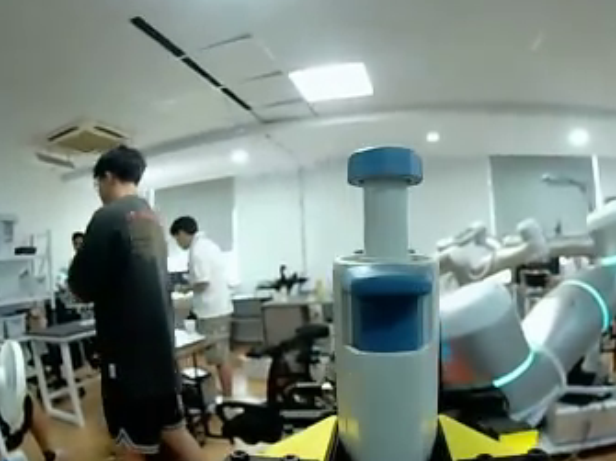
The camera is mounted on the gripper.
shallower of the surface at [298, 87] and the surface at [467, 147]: the surface at [298, 87]
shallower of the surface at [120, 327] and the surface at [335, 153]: the surface at [120, 327]
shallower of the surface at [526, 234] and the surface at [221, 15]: the surface at [526, 234]
